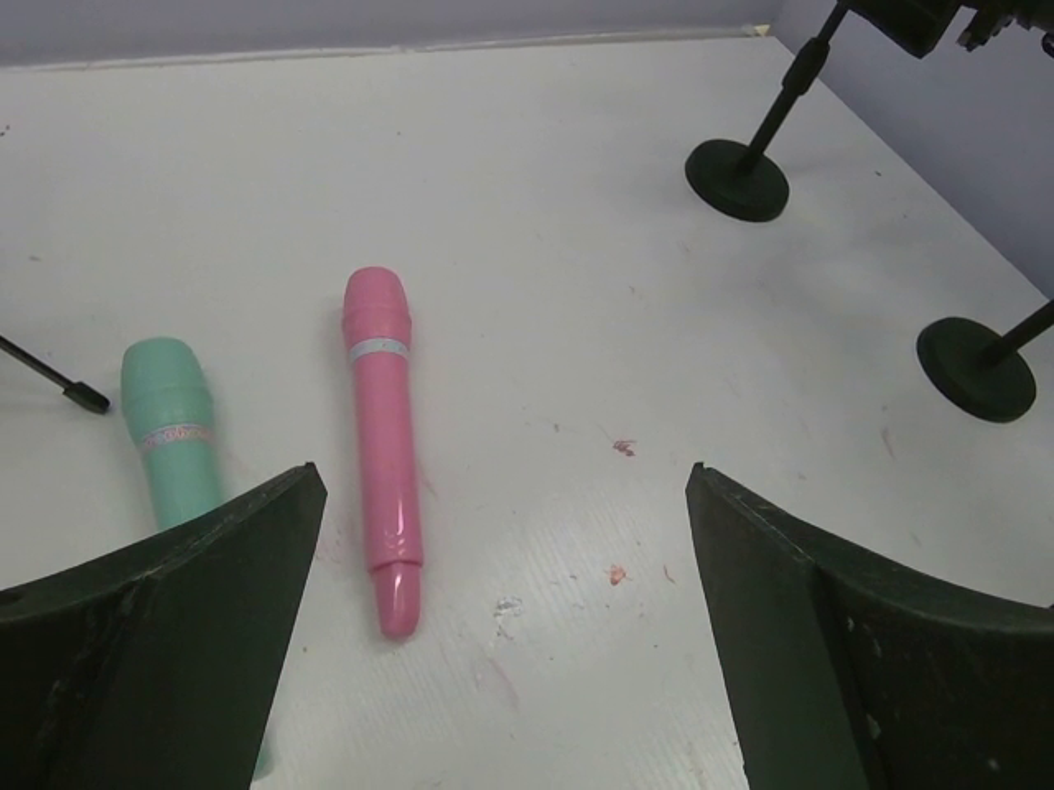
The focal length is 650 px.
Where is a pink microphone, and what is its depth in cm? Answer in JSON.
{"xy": [374, 300], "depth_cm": 41.3}
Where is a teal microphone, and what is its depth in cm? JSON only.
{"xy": [167, 402], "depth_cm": 34.6}
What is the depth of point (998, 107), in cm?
70.8
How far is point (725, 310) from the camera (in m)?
0.552
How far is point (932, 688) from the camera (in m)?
0.060
